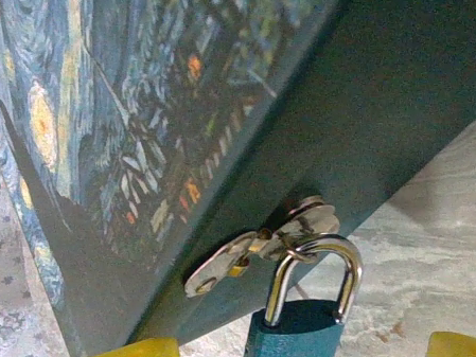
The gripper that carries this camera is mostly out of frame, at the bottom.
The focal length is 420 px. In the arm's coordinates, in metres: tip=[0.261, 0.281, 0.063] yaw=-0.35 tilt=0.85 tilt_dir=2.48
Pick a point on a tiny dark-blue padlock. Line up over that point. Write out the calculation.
Tiny dark-blue padlock: at (292, 349)
Where the gripper would land: (332, 340)
Gap right in the picture: about -0.007 m
Gap up in the picture: about -0.001 m
Picture right, in the arm's axes = (cos(yaw), sin(yaw)) = (cos(-0.35), sin(-0.35)) = (0.939, -0.343)
Picture up, in the arm's axes = (-sin(yaw), cos(yaw)) = (0.343, 0.939)
Move = gap right * picture right + gap up * picture up = -0.007 * (0.939, -0.343) + (-0.001) * (0.343, 0.939) = (-0.007, 0.001) m
Target = tip + move = (0.261, 0.281) + (-0.007, 0.001) = (0.254, 0.282) m
Distance to move = sqrt((-0.007)^2 + 0.001^2) = 0.007 m
Lined up already (within 0.02 m)? 0.007 < 0.02, so yes
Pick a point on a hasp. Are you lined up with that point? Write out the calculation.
Hasp: at (266, 244)
Where the gripper would land: (332, 340)
Gap right in the picture: about -0.005 m
Gap up in the picture: about 0.027 m
Picture right, in the arm's axes = (cos(yaw), sin(yaw)) = (cos(-0.35), sin(-0.35)) = (0.939, -0.343)
Picture up, in the arm's axes = (-sin(yaw), cos(yaw)) = (0.343, 0.939)
Move = gap right * picture right + gap up * picture up = -0.005 * (0.939, -0.343) + 0.027 * (0.343, 0.939) = (0.005, 0.027) m
Target = tip + move = (0.261, 0.281) + (0.005, 0.027) = (0.266, 0.308) m
Distance to move = sqrt(0.005^2 + 0.027^2) = 0.027 m
Lined up (within 0.02 m)? 0.027 >= 0.02, so no
